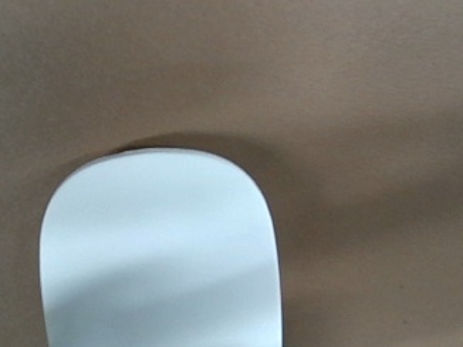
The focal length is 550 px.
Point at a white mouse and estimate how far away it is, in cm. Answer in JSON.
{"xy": [162, 276], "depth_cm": 13.8}
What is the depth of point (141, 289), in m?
0.14
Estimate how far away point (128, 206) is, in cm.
13.4
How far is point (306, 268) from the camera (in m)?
0.16
